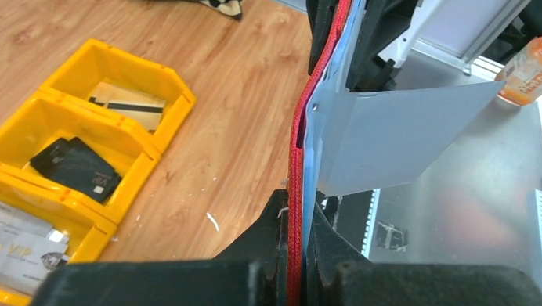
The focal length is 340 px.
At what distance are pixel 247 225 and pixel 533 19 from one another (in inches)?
88.34

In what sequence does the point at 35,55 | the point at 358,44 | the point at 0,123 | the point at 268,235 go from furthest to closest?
the point at 35,55, the point at 0,123, the point at 358,44, the point at 268,235

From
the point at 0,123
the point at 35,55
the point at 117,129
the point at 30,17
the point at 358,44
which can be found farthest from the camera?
the point at 30,17

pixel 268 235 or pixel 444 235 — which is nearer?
pixel 268 235

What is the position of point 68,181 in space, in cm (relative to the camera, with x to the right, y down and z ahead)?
(-28.8, 4.1, 50.5)

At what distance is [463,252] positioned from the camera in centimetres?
55.9

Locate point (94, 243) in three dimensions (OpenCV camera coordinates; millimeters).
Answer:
(-223, 115, 444)

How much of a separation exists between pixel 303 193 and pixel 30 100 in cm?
52.2

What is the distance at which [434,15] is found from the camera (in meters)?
0.493

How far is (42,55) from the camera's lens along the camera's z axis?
0.620 meters

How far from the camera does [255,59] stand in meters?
0.704

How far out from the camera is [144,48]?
667mm

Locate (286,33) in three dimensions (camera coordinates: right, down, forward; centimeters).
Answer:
(3.5, -26.8, 76.1)

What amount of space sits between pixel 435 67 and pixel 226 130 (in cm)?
54.7

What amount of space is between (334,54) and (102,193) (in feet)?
1.581

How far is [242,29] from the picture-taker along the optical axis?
0.741 meters

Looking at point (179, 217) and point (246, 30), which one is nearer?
point (179, 217)

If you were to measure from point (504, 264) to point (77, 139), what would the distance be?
2.448 ft

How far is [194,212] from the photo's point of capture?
52.3 centimetres

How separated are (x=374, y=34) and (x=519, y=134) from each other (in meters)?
0.778

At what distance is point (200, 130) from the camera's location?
597 millimetres

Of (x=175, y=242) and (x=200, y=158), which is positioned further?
(x=200, y=158)

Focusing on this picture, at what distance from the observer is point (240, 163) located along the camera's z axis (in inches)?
22.77
